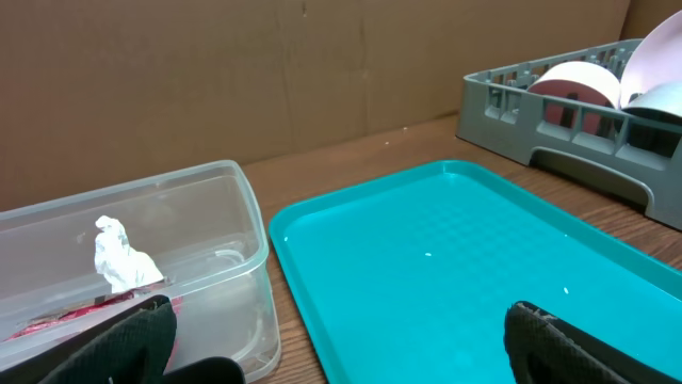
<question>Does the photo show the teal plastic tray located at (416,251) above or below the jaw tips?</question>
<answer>above</answer>
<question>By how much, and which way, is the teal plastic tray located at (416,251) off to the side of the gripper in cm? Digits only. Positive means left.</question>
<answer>-8</answer>
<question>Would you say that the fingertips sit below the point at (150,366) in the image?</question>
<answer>no</answer>
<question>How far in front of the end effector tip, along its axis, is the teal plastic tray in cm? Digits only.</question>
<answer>23</answer>
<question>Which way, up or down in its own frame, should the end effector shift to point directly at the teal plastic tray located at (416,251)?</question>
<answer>down</answer>
